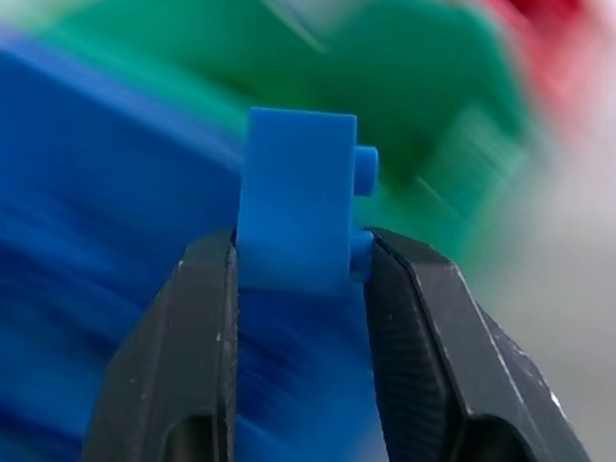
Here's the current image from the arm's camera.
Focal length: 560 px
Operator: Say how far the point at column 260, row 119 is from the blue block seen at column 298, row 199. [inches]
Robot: Estimated: 0.6 inches.
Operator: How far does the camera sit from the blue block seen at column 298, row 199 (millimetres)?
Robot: Maybe 89 millimetres.
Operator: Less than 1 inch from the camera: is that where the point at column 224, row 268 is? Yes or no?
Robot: no
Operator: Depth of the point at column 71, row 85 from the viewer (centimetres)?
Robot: Looks like 16.5 centimetres.
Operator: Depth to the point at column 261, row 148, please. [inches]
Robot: Around 3.5 inches.
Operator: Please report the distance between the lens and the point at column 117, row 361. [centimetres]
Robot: Around 6.3 centimetres.
